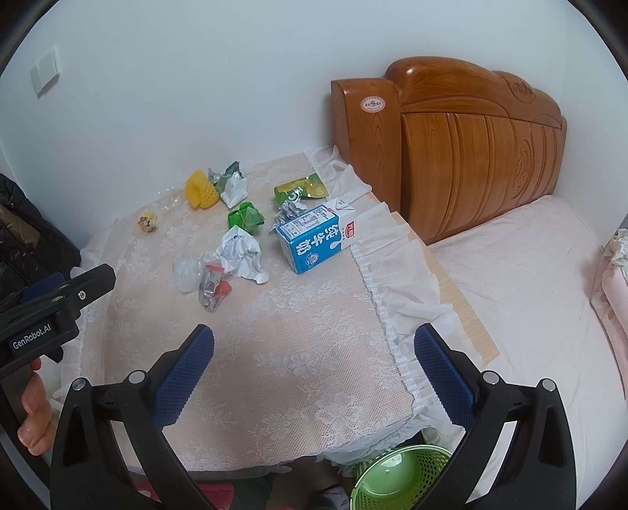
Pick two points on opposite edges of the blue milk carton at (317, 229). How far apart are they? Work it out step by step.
Real span ~ 7.2 cm
Endpoints: (307, 211), (332, 255)
Span in the image = sqrt((332 - 307)**2 + (255 - 211)**2) = 51 px
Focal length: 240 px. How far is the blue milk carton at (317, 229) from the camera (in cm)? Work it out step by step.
Depth = focal length * real span / span in the image = 240 * 7.2 / 51 = 33.9 cm
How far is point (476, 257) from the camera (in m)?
0.685
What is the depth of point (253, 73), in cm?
39.1
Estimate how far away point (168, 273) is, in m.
0.370
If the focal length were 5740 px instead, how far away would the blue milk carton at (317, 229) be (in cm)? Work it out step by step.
Depth = focal length * real span / span in the image = 5740 * 7.2 / 51 = 810.4 cm
